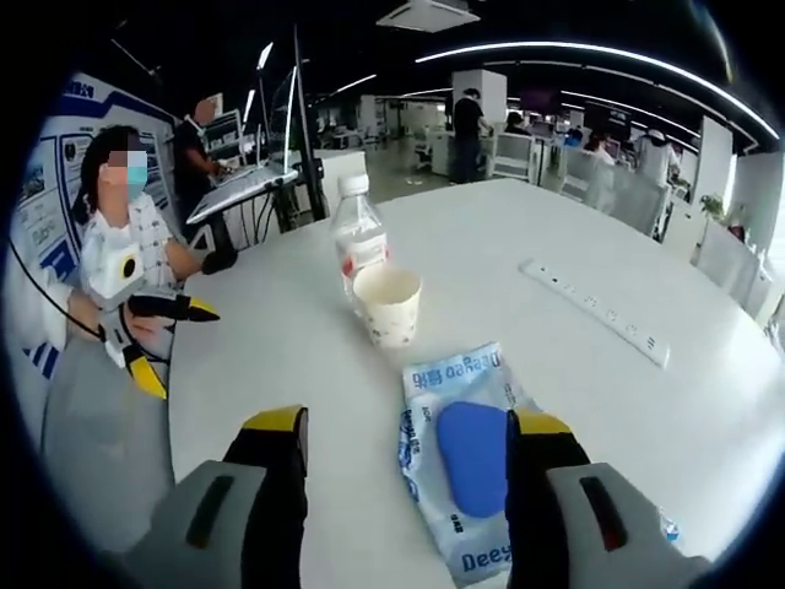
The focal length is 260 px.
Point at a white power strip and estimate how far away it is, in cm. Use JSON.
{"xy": [532, 269], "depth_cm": 40.4}
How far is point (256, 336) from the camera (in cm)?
31.2
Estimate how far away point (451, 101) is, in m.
3.809
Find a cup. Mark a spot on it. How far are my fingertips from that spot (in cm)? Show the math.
Where the fingertips would meet: at (426, 404), depth ≈ 12.8 cm
Cup: at (388, 288), depth ≈ 27.8 cm
Ahead = object depth - fingertip depth = 27.8 - 12.8 = 15.0 cm
Right of the fingertips ≈ -2.9 cm
Down from the fingertips ≈ -6.6 cm
Straight-line distance = sqrt(ahead^2 + right^2 + down^2) = sqrt(15.0^2 + (-2.9)^2 + (-6.6)^2) = 16.6 cm
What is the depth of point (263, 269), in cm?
45.0
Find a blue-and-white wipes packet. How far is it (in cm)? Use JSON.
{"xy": [437, 392], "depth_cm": 23.3}
